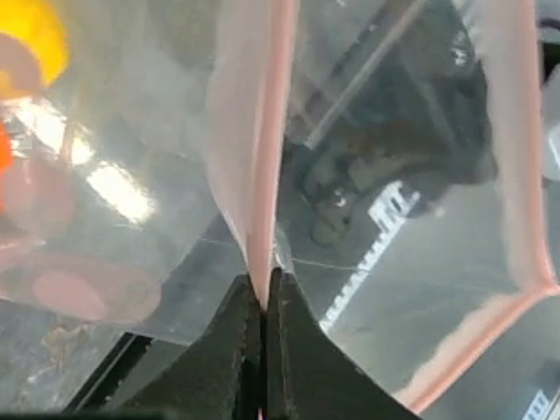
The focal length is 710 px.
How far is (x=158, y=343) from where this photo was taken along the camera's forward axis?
0.457 m

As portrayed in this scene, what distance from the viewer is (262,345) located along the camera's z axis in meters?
0.109

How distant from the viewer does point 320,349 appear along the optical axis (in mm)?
102

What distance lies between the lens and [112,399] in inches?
17.47

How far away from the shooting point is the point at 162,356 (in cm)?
46.1
